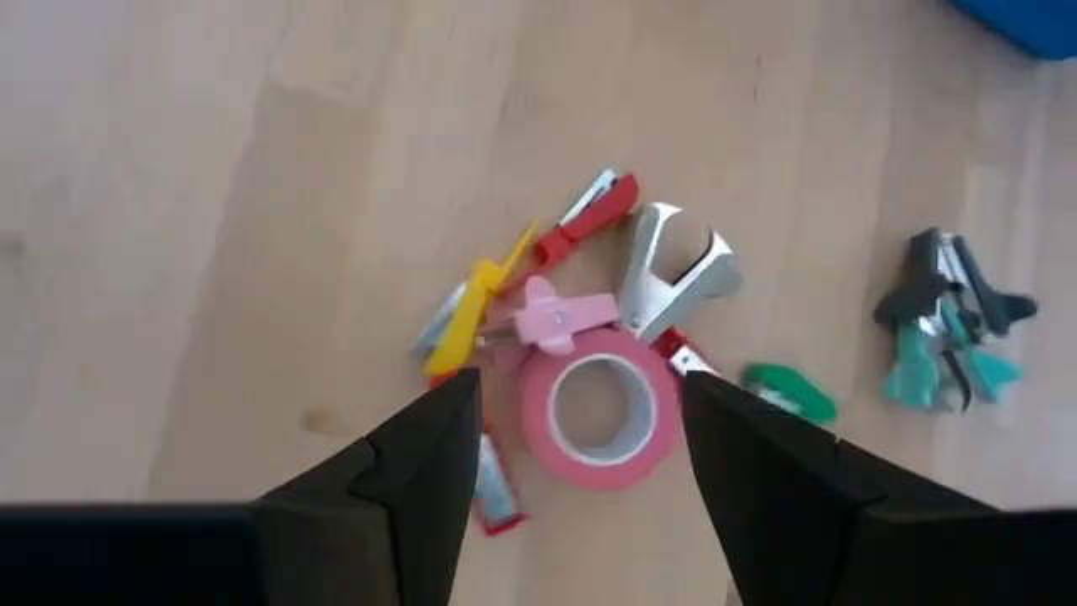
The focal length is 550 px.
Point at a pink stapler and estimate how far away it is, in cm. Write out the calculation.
Location: (556, 320)
Opposite edges: (545, 352), (553, 288)
Size in pixels = sqrt((553 - 545)^2 + (352 - 288)^2) = 64 px
Actual size ≈ 2.4 cm
Distance from the camera = focal length * actual size / size in pixels = 550 * 2.4 / 64 = 20.6 cm
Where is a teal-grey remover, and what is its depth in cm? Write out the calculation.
Location: (948, 317)
Opposite edges: (923, 408), (975, 262)
Size in pixels = sqrt((975 - 923)^2 + (408 - 262)^2) = 155 px
Actual size ≈ 7.2 cm
Distance from the camera = focal length * actual size / size in pixels = 550 * 7.2 / 155 = 25.5 cm
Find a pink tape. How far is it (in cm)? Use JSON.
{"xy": [588, 418], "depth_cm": 22.7}
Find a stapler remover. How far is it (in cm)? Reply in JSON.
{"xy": [657, 297], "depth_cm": 22.0}
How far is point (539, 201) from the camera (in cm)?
23.0
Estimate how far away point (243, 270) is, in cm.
20.5
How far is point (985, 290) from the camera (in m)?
0.247
